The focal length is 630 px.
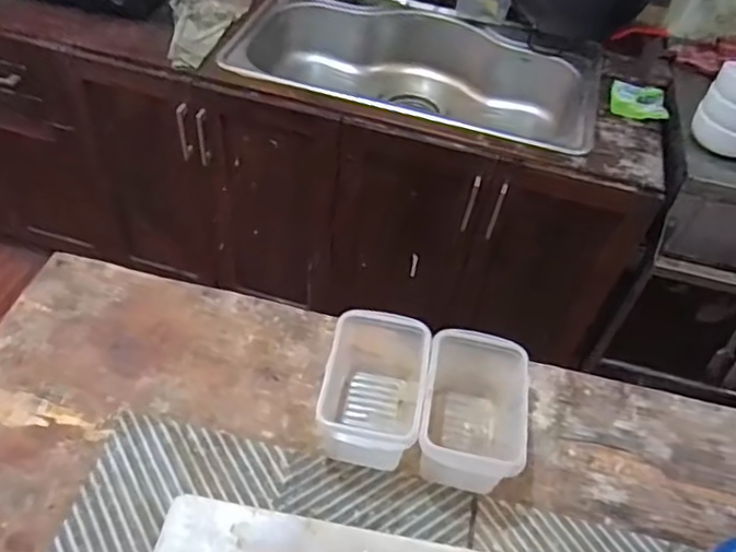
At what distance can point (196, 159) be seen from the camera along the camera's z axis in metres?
1.53

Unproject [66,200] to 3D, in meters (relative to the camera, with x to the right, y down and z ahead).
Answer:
(-0.877, -0.219, 1.816)

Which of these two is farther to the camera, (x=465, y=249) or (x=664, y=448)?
(x=465, y=249)

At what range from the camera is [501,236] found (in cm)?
138.0

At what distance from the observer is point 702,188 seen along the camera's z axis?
4.058 ft

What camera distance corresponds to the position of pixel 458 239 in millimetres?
1432

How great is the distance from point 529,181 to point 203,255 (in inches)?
36.47

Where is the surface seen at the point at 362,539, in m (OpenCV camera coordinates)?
(-0.006, 0.261, 0.626)

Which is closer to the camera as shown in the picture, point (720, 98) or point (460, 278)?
point (720, 98)

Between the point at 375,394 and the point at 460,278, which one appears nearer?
the point at 375,394

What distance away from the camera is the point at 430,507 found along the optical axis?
66.3 centimetres

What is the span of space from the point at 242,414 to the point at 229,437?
3.5 centimetres

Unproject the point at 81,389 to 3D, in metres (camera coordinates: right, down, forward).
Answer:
(-0.333, 0.132, 0.727)

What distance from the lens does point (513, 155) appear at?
1.28m

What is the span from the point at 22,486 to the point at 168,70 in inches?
38.62

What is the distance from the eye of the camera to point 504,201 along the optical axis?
4.297 ft

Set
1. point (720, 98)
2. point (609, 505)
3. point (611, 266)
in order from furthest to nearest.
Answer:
point (611, 266) → point (720, 98) → point (609, 505)

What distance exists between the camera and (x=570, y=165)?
4.128 ft

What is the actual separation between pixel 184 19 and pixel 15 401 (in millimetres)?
1080

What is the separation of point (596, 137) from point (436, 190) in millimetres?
348

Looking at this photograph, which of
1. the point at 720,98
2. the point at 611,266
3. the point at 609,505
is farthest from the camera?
the point at 611,266

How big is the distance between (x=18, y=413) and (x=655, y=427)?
73.1 centimetres

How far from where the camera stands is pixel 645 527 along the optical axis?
671 millimetres
